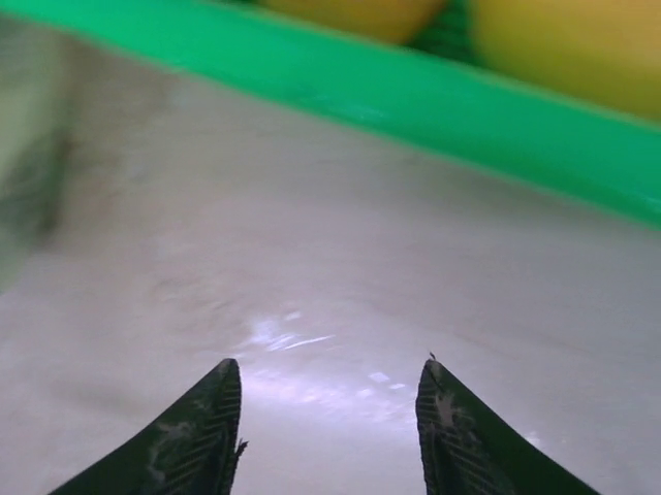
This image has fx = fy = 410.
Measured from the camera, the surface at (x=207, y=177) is 7.9 inches away.
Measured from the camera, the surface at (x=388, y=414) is 7.4 inches away.
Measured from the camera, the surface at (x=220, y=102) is 7.6 inches away.
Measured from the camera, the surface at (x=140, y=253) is 8.4 inches away.
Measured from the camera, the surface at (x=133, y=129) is 8.2 inches away.
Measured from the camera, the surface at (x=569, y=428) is 6.6 inches away.
